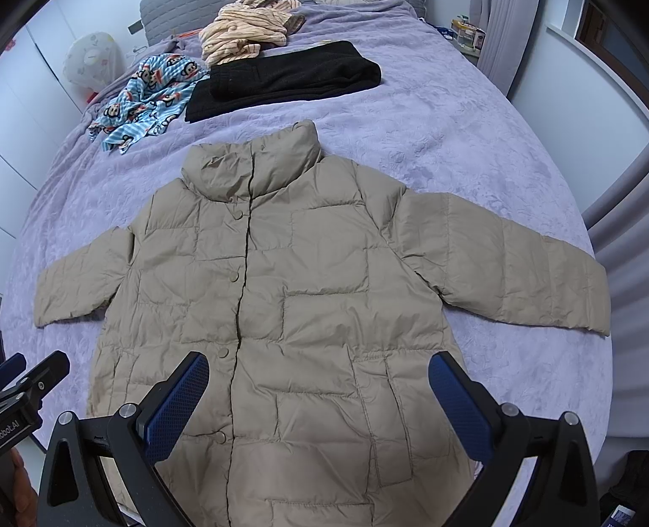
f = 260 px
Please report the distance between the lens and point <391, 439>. About 21.3 centimeters.
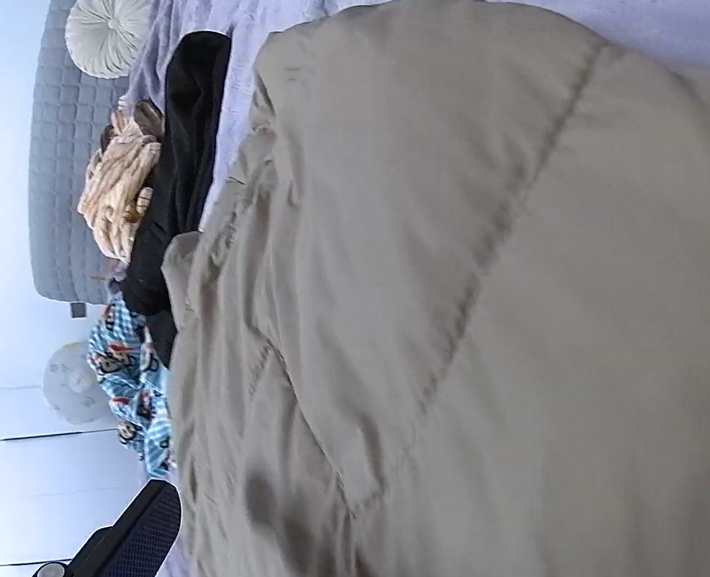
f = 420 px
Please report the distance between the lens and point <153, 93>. About 88.5 centimeters.
